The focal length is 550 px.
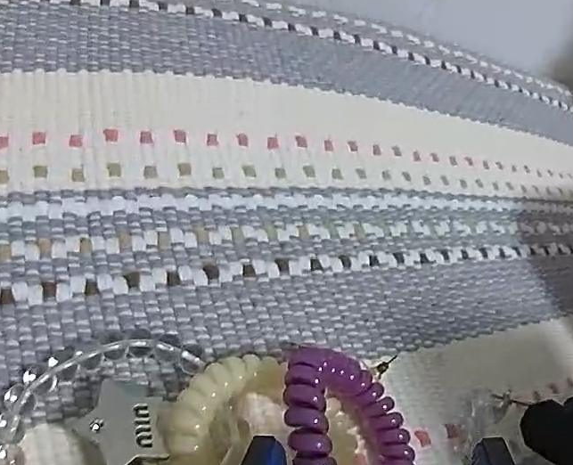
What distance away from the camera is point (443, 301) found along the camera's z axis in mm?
206

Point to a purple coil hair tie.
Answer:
(347, 446)

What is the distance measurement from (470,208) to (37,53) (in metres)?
0.200

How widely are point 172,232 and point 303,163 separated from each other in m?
0.066

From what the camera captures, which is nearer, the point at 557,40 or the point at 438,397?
the point at 438,397

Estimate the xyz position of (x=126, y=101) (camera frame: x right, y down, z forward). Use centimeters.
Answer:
(-5.9, -4.8, 19.2)

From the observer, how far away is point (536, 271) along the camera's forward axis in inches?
9.71

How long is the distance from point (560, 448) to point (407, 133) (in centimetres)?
16.1

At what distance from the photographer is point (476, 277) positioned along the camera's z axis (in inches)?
8.78

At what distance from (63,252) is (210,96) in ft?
0.294

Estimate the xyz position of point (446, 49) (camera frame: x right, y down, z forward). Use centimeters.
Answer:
(9.4, -11.5, 31.7)

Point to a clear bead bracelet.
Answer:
[56,375]

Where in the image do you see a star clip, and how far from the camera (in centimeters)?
(124, 428), 12.0 centimeters

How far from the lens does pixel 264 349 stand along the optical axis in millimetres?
162

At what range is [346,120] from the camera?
241mm

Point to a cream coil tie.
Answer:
(216, 401)

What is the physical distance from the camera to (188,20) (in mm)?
225

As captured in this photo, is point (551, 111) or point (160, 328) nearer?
point (160, 328)

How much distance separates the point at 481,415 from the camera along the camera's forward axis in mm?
178

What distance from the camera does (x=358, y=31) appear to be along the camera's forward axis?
281 millimetres

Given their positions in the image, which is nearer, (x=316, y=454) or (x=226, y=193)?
(x=316, y=454)
